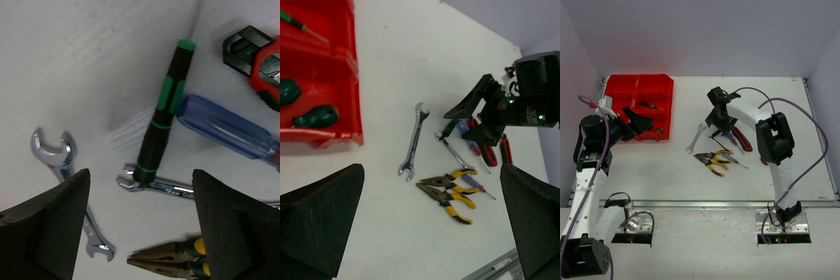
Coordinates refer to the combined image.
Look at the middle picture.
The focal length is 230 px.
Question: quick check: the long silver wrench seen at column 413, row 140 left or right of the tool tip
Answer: left

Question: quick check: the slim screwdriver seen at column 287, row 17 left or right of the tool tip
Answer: left

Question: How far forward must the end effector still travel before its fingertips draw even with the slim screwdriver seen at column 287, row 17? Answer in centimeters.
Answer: 27.9 cm

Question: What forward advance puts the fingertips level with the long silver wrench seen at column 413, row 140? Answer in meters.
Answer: 0.211 m

